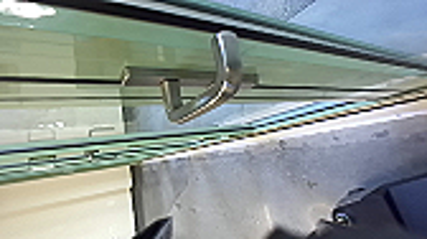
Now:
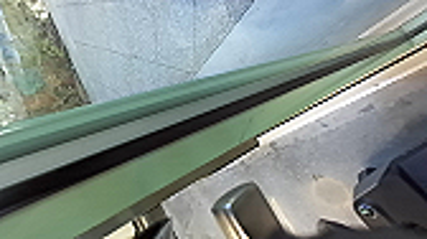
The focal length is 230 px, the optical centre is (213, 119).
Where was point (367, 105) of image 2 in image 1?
[382, 131]
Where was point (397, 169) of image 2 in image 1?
[385, 191]
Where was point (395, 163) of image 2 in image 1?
[385, 187]
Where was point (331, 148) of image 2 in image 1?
[334, 162]
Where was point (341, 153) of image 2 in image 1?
[342, 169]
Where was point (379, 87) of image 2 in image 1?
[400, 117]
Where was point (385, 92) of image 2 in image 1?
[404, 123]
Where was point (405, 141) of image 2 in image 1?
[405, 174]
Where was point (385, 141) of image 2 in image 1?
[386, 169]
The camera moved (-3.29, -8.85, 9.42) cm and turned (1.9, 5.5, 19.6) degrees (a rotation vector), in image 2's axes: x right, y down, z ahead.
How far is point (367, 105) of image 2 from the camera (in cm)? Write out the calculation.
Match in image 1: (382, 131)
Lens distortion: small
Corrected for the turn = (382, 131) rotated by (-1.9, -5.5, -19.6) degrees = (346, 87)
Disparity in x = 346 - 367 = -21 px
Pixels from centre = 346 - 213 = 133 px
Depth = (focal length * move right - pixels from centre * move ahead) / disparity = (230 * (-3.29) - 133 * 9.42) / (-21) = (-756.7 - 1252.86) / (-21) = -2009.56 / (-21) = 95.7 cm
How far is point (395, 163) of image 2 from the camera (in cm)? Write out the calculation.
Match in image 1: (385, 187)
Lens distortion: small
Corrected for the turn = (385, 187) rotated by (-1.9, -5.5, -19.6) degrees = (367, 136)
Disparity in x = 367 - 395 = -28 px
Pixels from centre = 367 - 213 = 154 px
Depth = (focal length * move right - pixels from centre * move ahead) / disparity = (230 * (-3.29) - 154 * 9.42) / (-28) = (-756.7 - 1450.68) / (-28) = -2207.38 / (-28) = 78.8 cm
